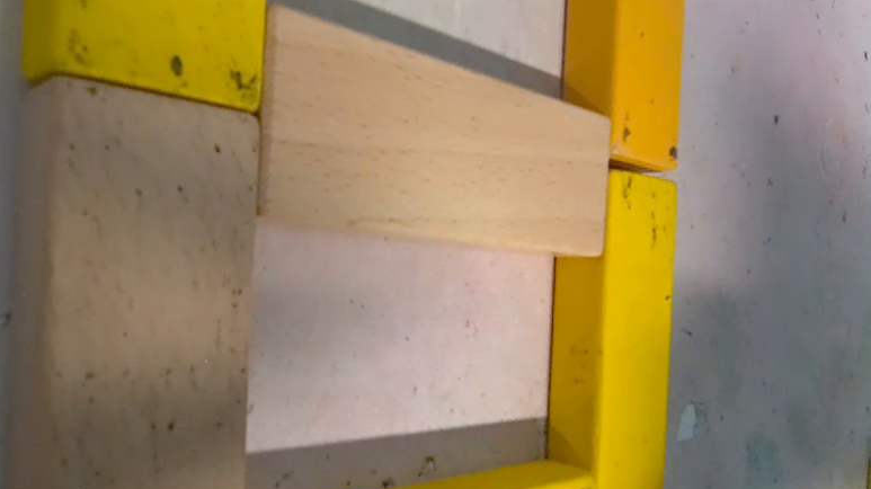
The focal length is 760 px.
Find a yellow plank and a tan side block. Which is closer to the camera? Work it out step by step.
Yellow plank: pixel (607, 293), depth ≈ 16.9 cm
Tan side block: pixel (134, 166), depth ≈ 9.7 cm
Compare the depths: 9.7 < 16.9
Closer: tan side block
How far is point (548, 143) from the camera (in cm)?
15.2
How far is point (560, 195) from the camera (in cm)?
15.5
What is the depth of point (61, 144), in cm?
9.1
